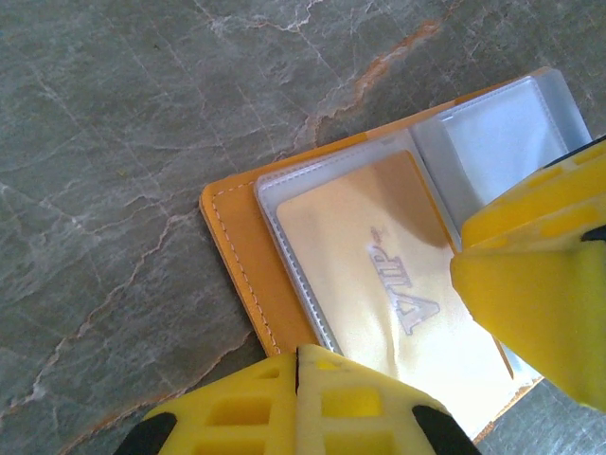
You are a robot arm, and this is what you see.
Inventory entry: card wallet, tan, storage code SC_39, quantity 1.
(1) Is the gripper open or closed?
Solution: The gripper looks open, with a gap between its yellow fingers.
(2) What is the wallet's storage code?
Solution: SC_39
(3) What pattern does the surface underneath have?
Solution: It has a dark stone or marble look with pale and rusty-brown veins.
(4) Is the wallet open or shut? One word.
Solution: Open
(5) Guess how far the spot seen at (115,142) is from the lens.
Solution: It's roughly 3.8 in from the lens.
